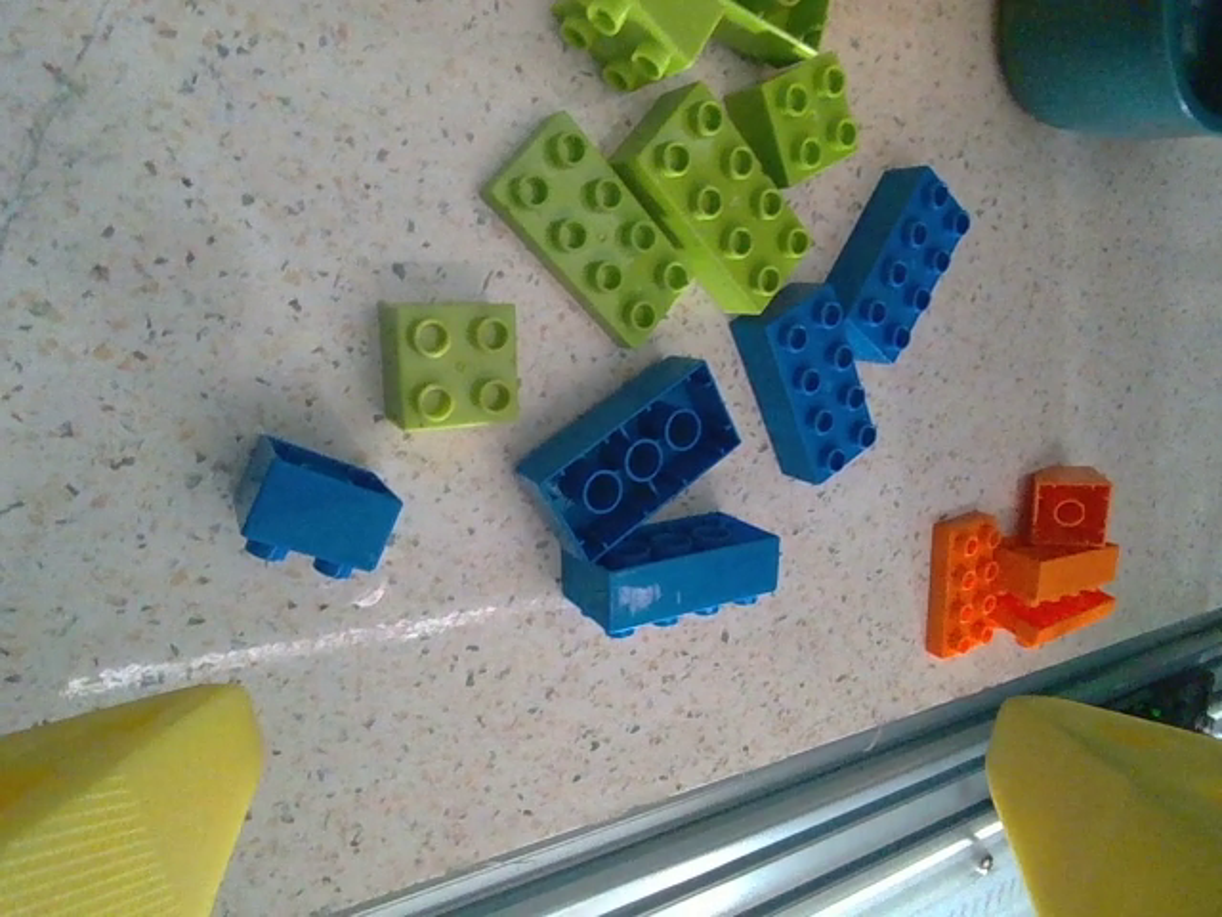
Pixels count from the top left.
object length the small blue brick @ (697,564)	2.7 inches
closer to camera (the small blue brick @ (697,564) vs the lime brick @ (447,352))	the lime brick
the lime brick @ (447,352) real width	1.3 inches
